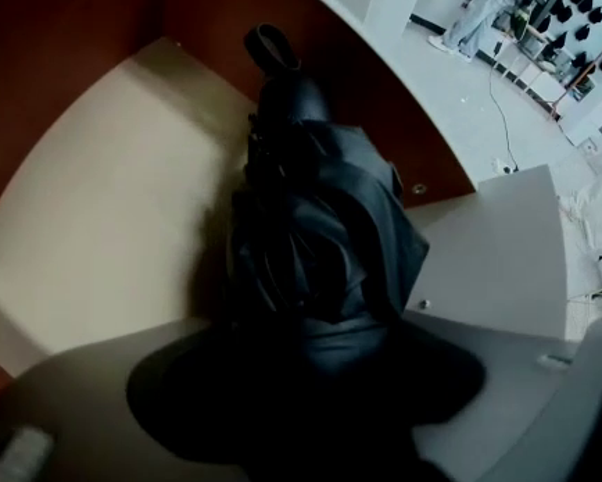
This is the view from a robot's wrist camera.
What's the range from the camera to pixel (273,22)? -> 8.3 centimetres
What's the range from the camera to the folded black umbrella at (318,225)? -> 7.5 centimetres
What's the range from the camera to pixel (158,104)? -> 11.5 centimetres
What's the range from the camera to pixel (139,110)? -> 10.9 centimetres
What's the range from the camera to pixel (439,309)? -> 12.2 centimetres
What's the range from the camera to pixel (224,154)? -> 13.8 centimetres
